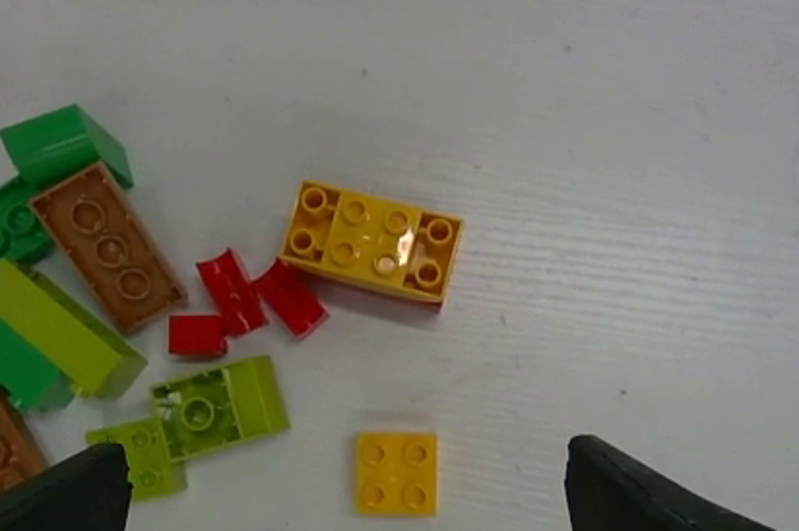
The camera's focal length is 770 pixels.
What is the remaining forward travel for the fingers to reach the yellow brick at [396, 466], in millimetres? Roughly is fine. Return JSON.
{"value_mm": 77}
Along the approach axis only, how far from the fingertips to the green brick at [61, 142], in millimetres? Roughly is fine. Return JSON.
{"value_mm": 167}
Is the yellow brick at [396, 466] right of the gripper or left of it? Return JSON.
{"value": "right"}
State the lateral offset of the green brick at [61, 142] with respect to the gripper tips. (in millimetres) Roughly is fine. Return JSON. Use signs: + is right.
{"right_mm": -112}
